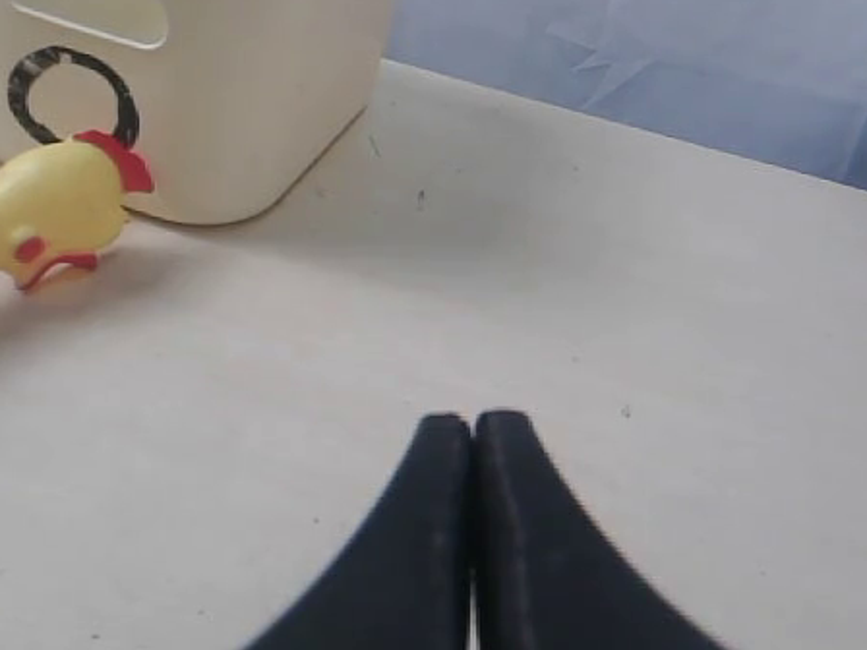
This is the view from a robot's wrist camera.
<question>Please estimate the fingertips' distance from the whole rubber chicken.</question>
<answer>12.2 inches.</answer>
